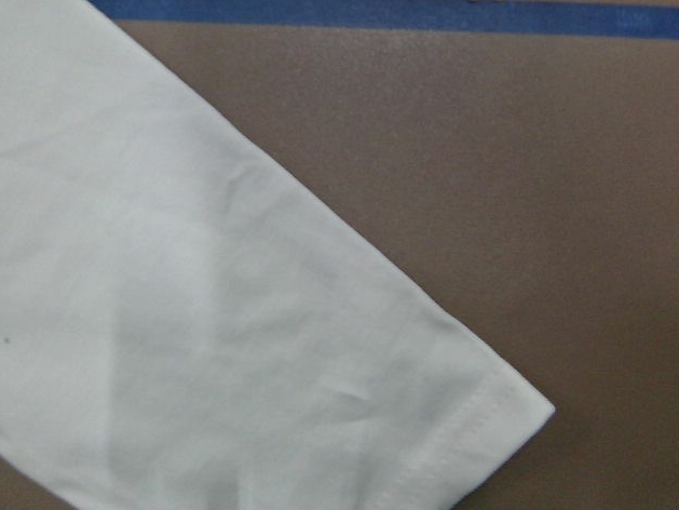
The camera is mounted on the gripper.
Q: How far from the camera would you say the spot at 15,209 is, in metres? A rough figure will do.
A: ~0.16 metres
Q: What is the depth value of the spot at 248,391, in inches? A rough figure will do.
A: ~6 inches
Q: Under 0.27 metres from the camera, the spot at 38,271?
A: yes
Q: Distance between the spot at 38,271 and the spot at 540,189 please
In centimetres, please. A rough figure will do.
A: ~16 centimetres
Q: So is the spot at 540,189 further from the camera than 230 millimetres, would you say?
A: no
